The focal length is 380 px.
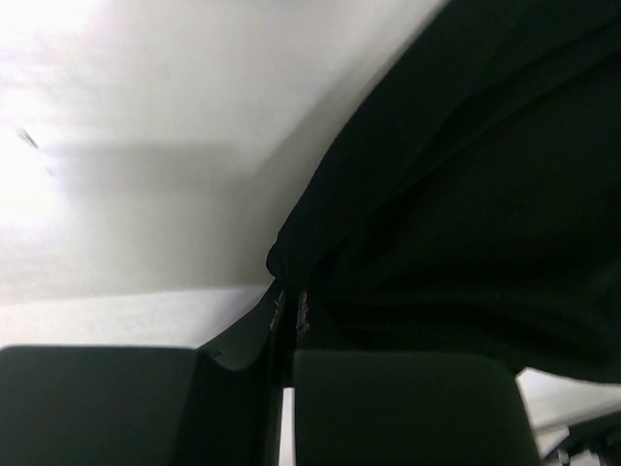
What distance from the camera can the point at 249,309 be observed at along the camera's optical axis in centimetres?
15.3

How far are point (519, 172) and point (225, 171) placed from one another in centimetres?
11.4

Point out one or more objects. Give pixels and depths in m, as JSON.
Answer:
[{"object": "cloth", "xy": [467, 193], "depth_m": 0.146}]

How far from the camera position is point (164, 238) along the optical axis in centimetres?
12.3

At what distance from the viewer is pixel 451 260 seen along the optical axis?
6.46 inches

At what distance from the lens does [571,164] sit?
0.508 ft

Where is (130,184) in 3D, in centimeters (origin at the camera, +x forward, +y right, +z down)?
(10.9, -5.2, -1.5)

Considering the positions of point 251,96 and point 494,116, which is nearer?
point 251,96

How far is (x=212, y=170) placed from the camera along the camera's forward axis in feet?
0.375

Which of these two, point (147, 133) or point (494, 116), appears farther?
point (494, 116)

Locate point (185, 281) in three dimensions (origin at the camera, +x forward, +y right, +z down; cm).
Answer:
(13.5, -4.4, 1.6)

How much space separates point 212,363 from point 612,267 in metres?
0.222

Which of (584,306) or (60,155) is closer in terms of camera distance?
(60,155)

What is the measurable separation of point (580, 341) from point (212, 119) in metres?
0.237

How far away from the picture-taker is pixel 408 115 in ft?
0.389

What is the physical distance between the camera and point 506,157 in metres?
0.143

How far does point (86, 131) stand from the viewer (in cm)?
9.8

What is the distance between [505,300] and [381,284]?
0.226ft
